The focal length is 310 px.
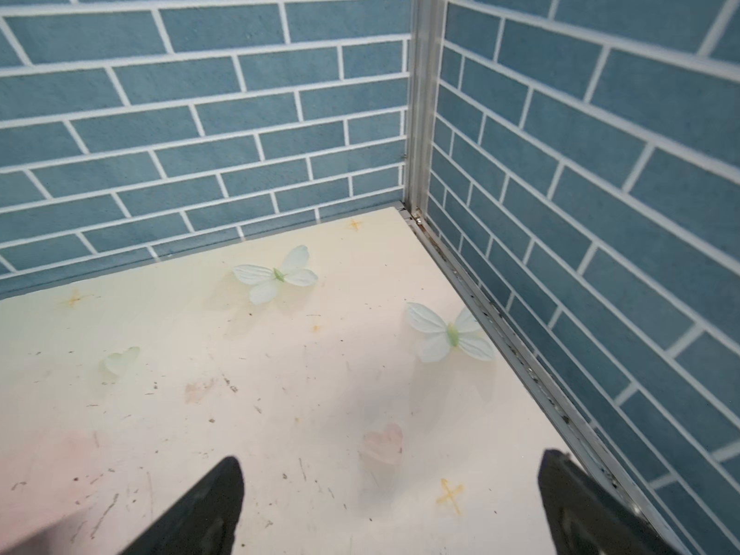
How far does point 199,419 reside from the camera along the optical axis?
0.308 meters

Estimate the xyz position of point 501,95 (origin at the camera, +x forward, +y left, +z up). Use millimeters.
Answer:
(352, -150, 192)

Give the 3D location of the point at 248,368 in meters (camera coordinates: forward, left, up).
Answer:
(0.345, 0.132, -0.094)

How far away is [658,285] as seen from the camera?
232 mm

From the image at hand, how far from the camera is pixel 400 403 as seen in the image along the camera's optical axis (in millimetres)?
313

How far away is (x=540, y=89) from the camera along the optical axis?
301 millimetres

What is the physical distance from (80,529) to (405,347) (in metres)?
0.311

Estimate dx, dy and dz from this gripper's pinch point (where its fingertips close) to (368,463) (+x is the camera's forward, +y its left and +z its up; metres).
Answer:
(0.182, 0.006, -0.103)

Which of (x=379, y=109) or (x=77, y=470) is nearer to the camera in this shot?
(x=77, y=470)

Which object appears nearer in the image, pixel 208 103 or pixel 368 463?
pixel 368 463

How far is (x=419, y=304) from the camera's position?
0.400 metres

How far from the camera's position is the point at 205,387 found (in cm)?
33.0

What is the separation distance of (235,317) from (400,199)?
35.1 centimetres

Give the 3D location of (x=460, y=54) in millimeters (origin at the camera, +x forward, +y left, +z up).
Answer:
(399, -116, 263)

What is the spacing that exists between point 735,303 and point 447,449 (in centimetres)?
23.1

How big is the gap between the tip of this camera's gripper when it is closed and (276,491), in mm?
222

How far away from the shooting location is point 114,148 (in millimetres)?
397

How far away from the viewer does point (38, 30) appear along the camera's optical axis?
321 mm

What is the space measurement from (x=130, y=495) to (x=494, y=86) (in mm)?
518

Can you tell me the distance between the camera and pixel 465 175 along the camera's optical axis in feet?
1.481

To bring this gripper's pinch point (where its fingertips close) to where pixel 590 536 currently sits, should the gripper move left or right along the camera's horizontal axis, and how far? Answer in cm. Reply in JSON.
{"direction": "right", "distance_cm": 4.5}

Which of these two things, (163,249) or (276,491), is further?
(163,249)

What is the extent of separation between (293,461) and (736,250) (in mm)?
355

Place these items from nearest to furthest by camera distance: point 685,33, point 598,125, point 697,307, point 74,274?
point 685,33 < point 697,307 < point 598,125 < point 74,274

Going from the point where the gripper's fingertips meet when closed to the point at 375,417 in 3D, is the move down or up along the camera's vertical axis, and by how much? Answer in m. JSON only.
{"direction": "down", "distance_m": 0.076}

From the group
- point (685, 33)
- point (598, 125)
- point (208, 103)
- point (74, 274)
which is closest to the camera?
point (685, 33)

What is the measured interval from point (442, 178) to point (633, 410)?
377 mm
